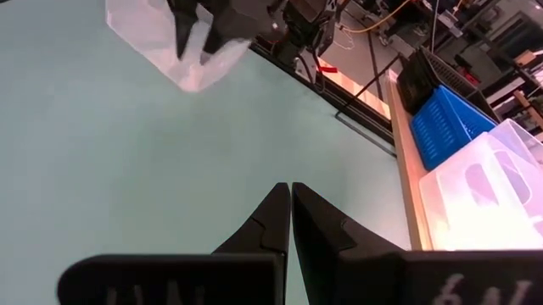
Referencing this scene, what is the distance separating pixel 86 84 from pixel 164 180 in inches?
6.06

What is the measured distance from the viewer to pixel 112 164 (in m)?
0.298

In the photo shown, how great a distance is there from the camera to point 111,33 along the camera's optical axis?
1.311ft

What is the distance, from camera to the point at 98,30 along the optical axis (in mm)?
391

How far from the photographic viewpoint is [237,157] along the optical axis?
1.307 feet

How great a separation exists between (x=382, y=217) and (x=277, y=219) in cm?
47.8

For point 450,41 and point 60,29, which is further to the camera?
point 450,41

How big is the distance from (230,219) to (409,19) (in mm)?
4635

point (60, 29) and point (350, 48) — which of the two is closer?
point (60, 29)

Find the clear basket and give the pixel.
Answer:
(161, 38)

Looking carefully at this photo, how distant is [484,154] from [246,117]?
0.316 meters

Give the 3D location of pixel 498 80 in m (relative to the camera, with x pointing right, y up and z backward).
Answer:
(3.142, 0.987, -3.778)

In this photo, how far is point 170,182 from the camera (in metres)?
0.322

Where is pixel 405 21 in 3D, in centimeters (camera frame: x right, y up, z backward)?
(197.4, 191.0, -400.6)

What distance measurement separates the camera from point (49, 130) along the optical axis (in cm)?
28.2

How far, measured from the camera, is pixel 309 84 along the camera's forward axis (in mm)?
603

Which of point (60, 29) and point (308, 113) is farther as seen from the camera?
point (308, 113)

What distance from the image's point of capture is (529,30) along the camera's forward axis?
3542 millimetres
